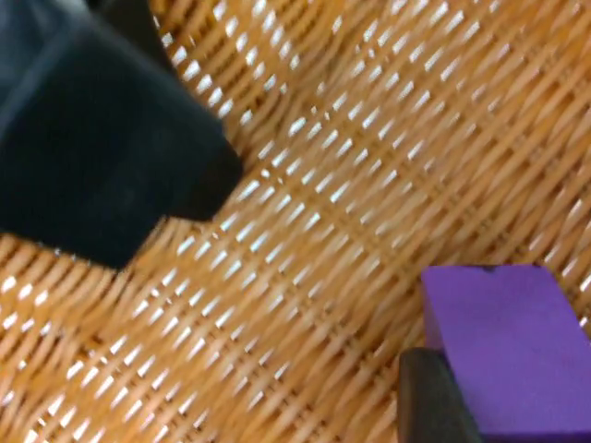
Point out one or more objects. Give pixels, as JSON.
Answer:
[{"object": "purple block", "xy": [509, 347]}]

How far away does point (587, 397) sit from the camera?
0.331 feet

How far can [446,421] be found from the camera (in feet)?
0.281

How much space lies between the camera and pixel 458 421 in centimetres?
8.6

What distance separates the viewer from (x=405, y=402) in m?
0.096

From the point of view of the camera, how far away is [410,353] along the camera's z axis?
4.47 inches

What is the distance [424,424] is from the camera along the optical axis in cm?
8.5
